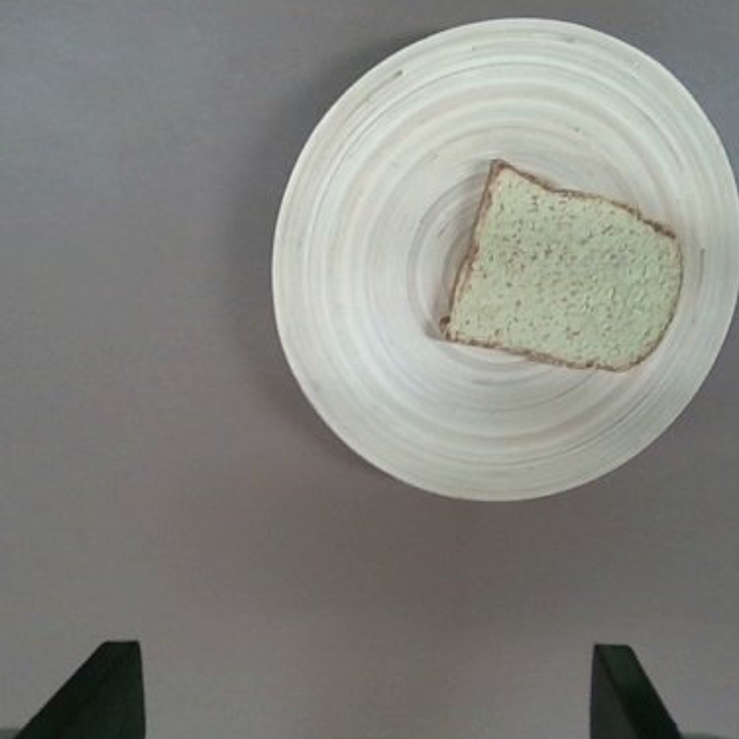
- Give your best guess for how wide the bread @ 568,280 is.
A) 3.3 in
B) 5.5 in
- B
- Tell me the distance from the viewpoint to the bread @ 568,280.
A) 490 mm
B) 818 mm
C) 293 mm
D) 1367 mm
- A
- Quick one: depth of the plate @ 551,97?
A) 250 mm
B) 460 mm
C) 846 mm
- B
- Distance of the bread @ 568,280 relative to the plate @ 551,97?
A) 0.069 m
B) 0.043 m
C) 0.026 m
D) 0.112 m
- D
